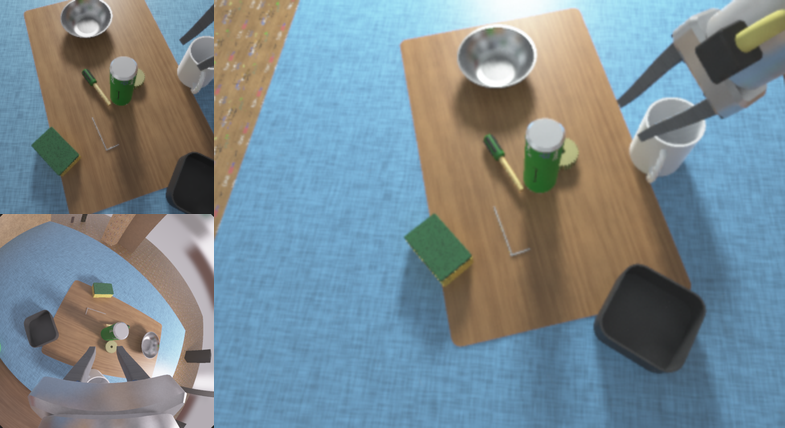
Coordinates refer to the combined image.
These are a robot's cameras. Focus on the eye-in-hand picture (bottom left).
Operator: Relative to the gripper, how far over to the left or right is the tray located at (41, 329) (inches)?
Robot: Close to 9.9 inches to the left.
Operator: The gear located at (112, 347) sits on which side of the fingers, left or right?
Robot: For the gear located at (112, 347), it's right.
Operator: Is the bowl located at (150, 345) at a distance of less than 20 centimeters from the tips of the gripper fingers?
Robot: No.
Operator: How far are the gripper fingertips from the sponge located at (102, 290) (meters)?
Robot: Distance is 0.304 meters.
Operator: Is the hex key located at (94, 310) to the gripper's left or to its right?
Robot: Left, I think.
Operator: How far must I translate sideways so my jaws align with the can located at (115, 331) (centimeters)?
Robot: Estimate: 2.7 centimeters to the right.
